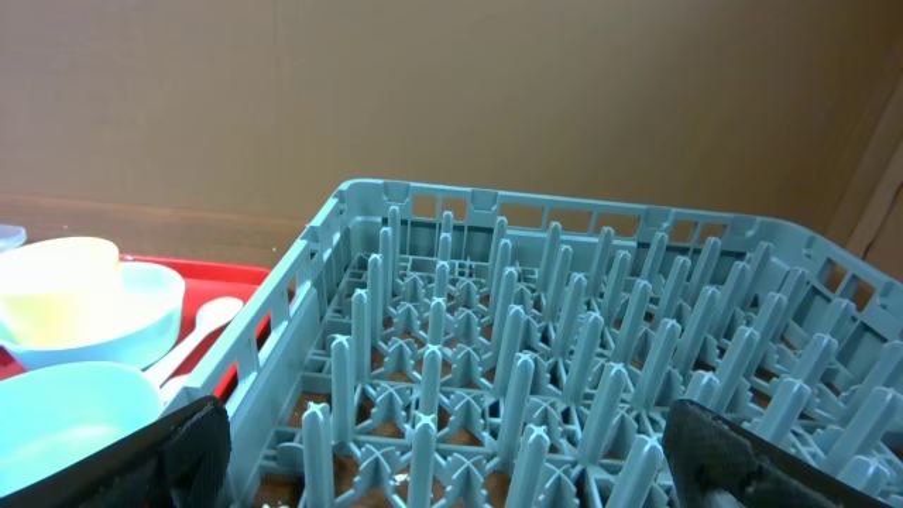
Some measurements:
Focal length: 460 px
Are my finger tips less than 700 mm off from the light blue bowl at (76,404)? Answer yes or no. Yes
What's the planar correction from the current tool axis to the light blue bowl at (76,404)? 230 mm left / 130 mm down
